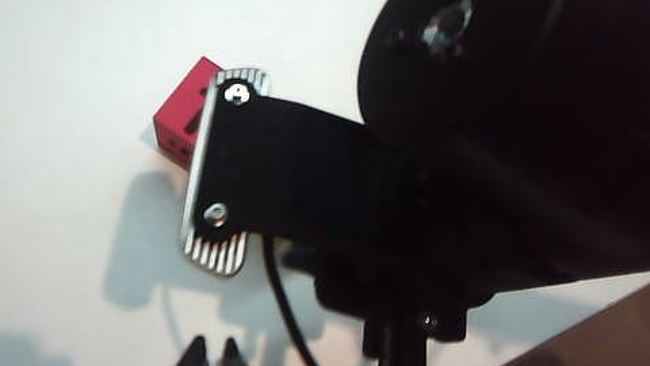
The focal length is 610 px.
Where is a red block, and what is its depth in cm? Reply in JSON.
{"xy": [182, 114], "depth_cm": 36.4}
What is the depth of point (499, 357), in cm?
37.7
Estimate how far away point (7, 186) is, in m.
0.388
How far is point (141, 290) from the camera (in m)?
0.373
